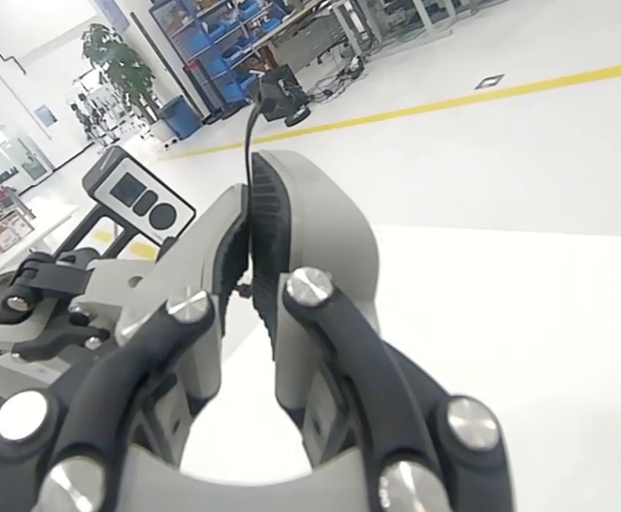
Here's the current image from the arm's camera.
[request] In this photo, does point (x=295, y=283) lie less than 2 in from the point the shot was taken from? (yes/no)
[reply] No
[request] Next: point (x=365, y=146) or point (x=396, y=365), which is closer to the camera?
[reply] Point (x=396, y=365)
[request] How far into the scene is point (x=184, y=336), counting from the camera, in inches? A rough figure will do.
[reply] 3 in
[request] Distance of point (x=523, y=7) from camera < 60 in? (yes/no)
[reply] No
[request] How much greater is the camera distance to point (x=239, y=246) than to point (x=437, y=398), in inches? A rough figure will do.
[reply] 1 in
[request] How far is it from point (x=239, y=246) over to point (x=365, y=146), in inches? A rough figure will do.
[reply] 103 in
